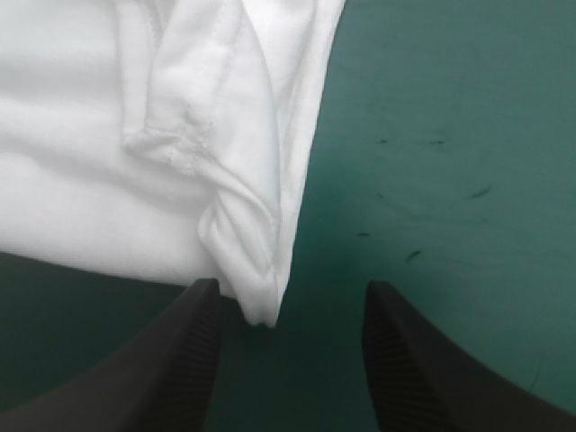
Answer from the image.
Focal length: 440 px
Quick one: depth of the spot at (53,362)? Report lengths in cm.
16.1 centimeters
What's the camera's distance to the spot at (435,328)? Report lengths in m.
0.094 meters
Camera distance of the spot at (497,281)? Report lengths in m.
0.156 meters
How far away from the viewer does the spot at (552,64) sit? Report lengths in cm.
15.7 centimeters
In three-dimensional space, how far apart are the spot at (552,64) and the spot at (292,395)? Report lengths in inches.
5.8 inches
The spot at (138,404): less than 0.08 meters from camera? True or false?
True
